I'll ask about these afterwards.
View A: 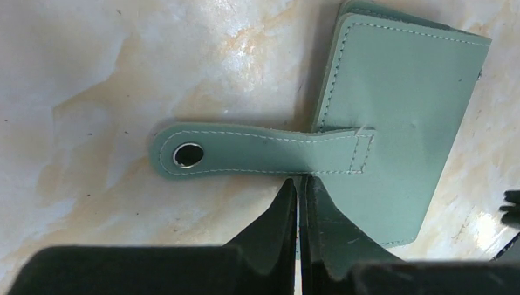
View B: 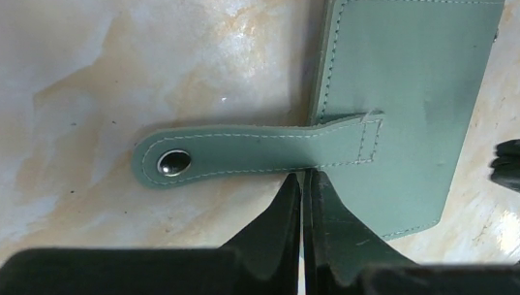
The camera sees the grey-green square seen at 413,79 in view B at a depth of 14.5 centimetres.
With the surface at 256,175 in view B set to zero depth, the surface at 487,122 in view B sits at 6.7 centimetres.
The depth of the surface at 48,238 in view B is 12.1 centimetres.
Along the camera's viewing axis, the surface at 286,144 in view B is 13.6 centimetres out.
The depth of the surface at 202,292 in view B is 3.6 centimetres.
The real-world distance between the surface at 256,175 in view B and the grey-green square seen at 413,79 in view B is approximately 6.6 centimetres.
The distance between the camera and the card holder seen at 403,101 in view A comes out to 14.7 centimetres.
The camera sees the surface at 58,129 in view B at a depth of 10.9 centimetres.
